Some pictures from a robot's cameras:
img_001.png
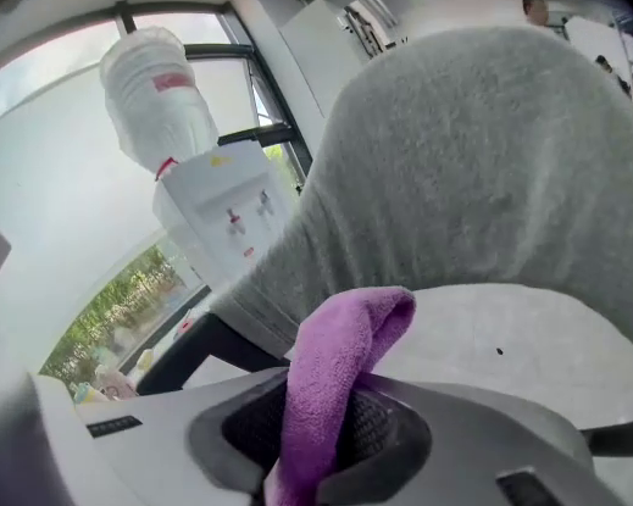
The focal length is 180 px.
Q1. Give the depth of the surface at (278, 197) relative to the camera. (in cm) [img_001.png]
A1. 54.3

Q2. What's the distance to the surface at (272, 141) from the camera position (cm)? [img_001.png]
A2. 130.9

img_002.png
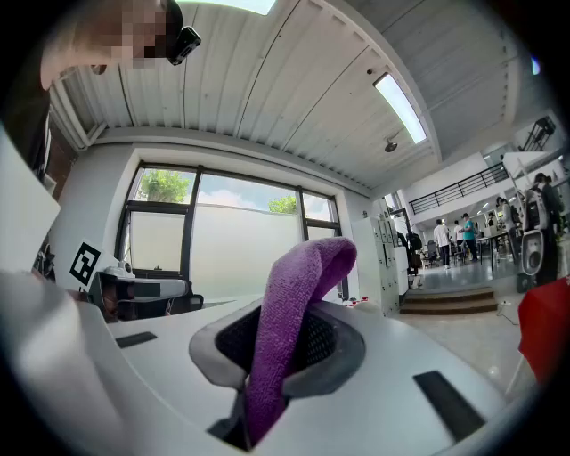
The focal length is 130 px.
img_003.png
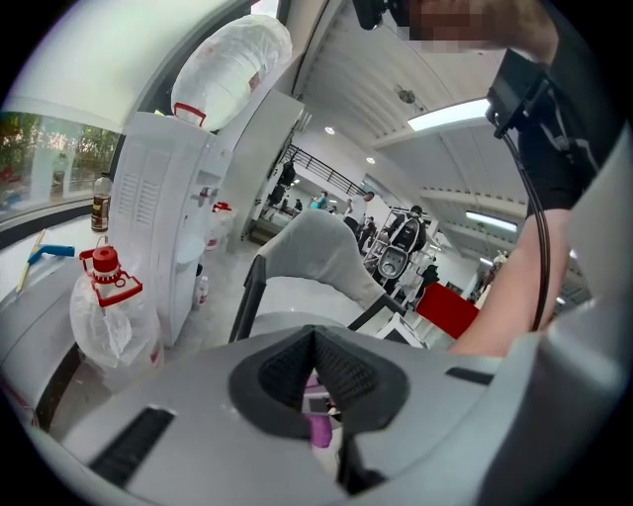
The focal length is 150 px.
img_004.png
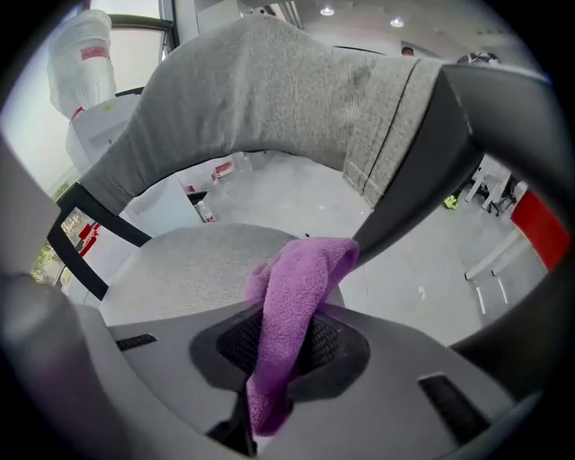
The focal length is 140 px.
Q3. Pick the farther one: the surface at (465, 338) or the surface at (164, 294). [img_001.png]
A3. surface at (164, 294)

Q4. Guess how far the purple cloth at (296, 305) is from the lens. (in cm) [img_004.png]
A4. 7.4

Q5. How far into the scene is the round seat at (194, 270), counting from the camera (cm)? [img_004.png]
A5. 17.0

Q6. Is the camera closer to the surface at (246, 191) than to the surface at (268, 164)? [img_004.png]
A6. Yes

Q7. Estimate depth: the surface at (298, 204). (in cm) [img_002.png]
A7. 233.9

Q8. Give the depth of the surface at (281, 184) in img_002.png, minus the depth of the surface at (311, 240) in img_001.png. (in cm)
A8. 209.8

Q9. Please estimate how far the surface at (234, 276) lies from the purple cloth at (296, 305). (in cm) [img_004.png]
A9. 11.4

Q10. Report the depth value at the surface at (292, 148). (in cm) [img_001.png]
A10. 149.8

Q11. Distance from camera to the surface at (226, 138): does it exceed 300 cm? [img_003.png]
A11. No

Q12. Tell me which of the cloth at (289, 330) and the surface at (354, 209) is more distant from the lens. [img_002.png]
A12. surface at (354, 209)

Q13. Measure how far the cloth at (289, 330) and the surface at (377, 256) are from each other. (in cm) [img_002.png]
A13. 241.3

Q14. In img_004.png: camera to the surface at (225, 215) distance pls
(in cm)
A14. 95.2

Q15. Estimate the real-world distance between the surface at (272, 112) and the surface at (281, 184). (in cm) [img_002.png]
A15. 116.9

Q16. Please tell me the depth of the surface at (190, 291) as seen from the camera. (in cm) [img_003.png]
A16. 62.2

